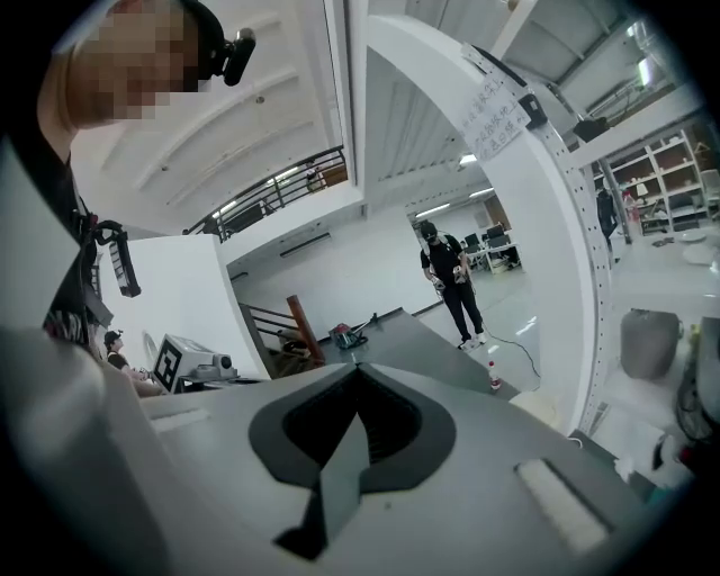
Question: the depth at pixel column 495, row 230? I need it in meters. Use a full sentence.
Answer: In camera coordinates, pixel column 495, row 230 has a depth of 3.56 m.

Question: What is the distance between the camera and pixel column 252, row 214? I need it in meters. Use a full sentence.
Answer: From the viewpoint of this photo, pixel column 252, row 214 is 3.09 m away.

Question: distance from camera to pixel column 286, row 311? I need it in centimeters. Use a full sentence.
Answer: Pixel column 286, row 311 has a depth from the camera of 388 cm.

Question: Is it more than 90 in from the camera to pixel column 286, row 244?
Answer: Yes

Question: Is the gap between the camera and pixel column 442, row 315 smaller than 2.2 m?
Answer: No

